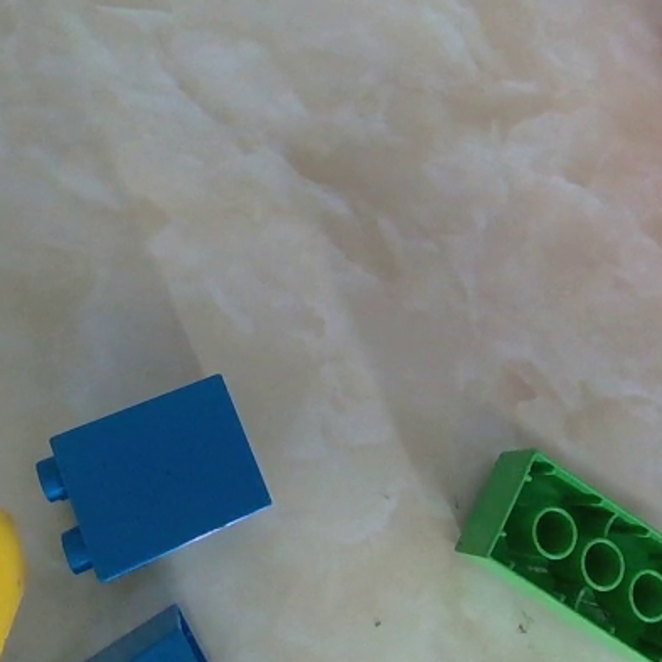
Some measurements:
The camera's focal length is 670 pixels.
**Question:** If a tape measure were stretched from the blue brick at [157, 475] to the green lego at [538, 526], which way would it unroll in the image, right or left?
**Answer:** Right

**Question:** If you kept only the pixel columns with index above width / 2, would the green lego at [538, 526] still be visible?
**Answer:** Yes

